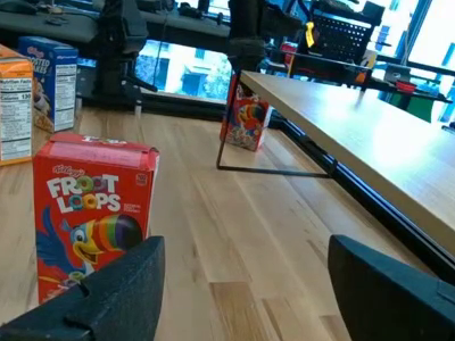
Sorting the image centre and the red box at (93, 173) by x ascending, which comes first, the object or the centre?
The object
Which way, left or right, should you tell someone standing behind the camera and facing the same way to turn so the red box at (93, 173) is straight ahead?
Left
